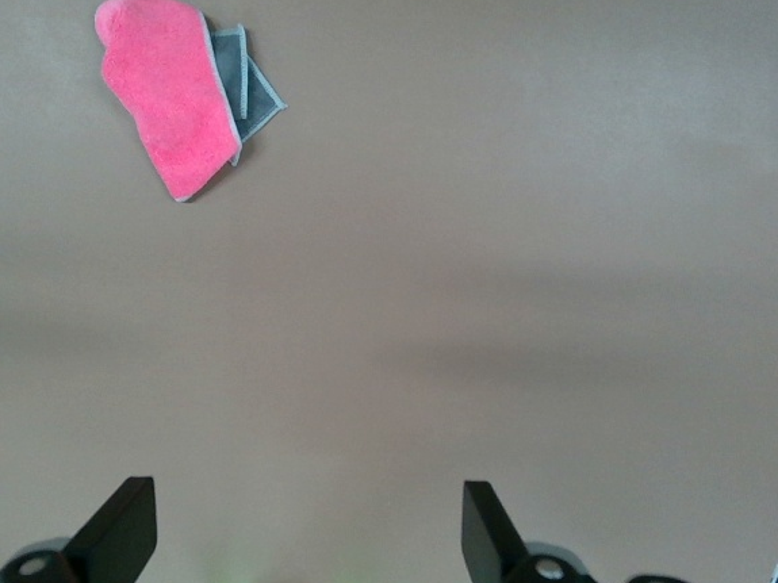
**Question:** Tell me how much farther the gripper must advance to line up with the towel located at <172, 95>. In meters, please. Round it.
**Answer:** 0.36

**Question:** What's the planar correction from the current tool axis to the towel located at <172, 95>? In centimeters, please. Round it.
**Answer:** 15 left, then 22 up

